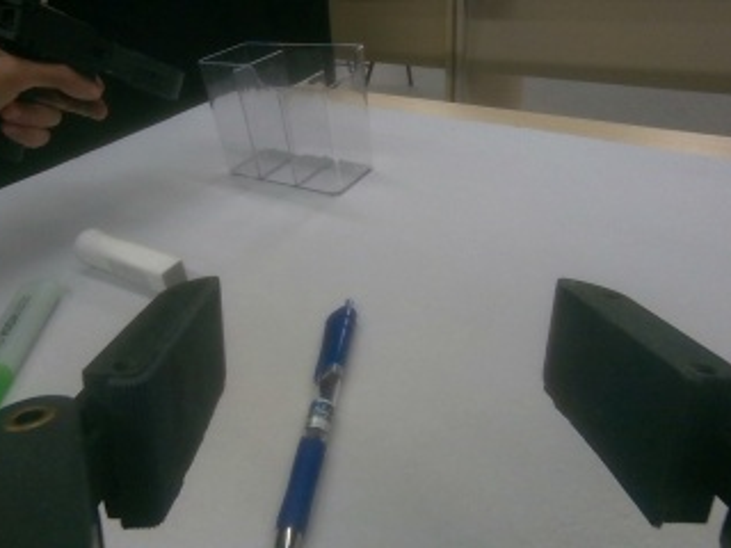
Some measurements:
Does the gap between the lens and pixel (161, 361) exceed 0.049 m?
Yep
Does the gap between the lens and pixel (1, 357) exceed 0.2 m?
Yep
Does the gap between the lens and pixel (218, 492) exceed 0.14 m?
Yep
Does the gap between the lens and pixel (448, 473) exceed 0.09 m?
Yep
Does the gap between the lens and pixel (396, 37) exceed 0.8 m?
Yep
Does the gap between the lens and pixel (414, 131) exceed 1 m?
Nope
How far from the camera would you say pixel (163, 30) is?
0.612 m
